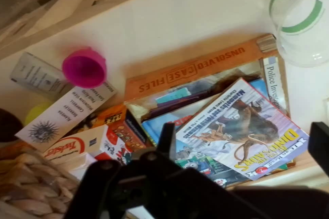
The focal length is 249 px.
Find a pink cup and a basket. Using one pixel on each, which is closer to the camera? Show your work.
Pink cup: pixel (84, 68), depth: about 38.4 cm
Basket: pixel (29, 187), depth: about 30.1 cm
Comparison: 30.1 < 38.4
Answer: basket
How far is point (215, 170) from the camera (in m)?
0.508
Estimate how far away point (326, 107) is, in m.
0.506
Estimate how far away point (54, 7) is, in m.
0.561
